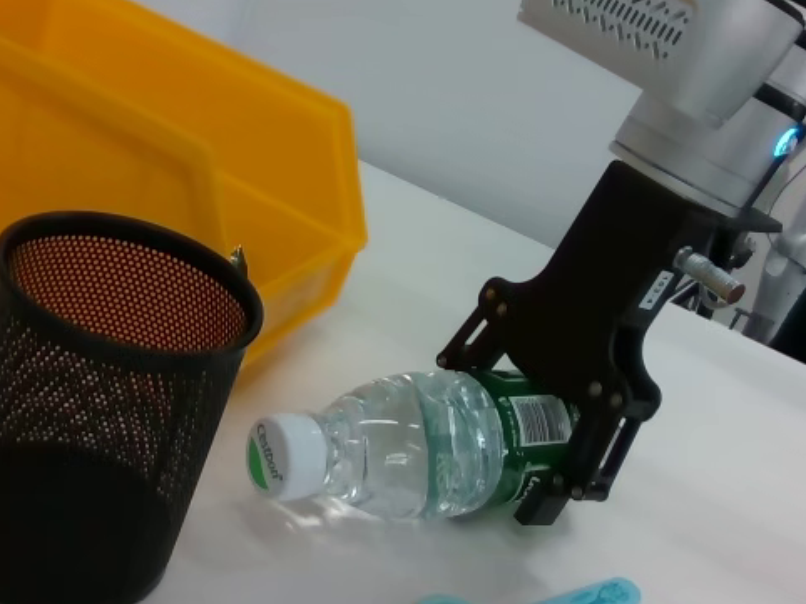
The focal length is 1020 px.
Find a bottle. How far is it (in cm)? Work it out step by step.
Pixel: (398, 447)
Edge pixels: (408, 373), (417, 519)
Apparent size = √((417 - 408)² + (519 - 373)²) = 146 px
Physical size ≈ 5.8 cm
Depth = focal length · physical size / apparent size = 1020 · 5.8 / 146 = 40.5 cm
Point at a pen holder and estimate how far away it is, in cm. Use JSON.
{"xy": [106, 414], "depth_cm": 28.9}
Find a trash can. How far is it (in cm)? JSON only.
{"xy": [96, 127], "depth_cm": 40.6}
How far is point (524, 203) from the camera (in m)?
0.839
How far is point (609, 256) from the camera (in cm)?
40.2
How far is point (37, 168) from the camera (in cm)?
42.7
